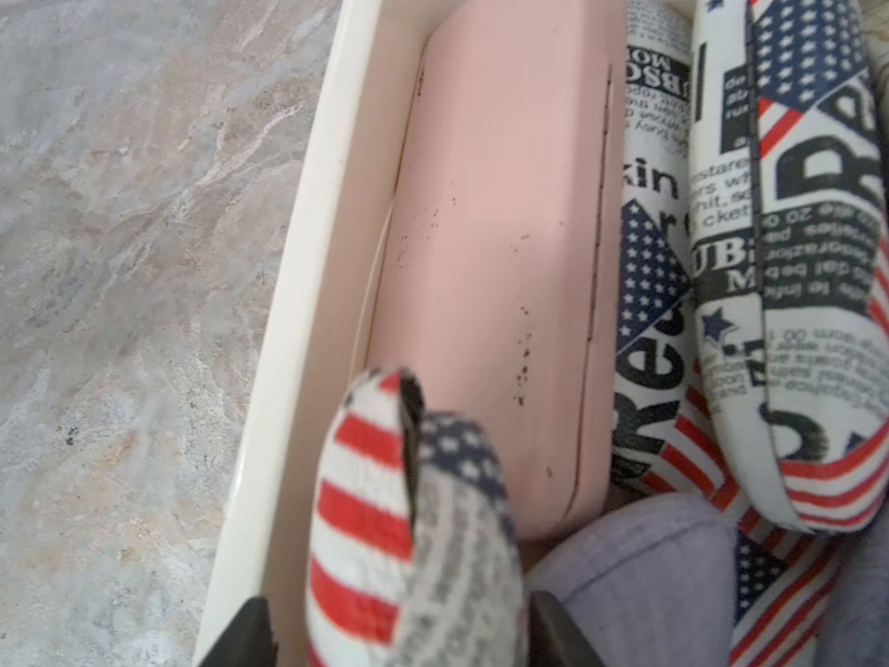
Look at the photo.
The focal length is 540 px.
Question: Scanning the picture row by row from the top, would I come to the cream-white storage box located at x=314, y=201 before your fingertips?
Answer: yes

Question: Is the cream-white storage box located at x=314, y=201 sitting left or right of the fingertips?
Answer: left

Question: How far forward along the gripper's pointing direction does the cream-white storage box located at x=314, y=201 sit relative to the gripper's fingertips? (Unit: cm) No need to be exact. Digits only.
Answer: 8

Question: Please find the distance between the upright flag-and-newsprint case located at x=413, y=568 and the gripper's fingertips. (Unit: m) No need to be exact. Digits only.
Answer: 0.03

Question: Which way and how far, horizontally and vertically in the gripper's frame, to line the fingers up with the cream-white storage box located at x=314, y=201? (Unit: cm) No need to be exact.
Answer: left by 2 and up by 5

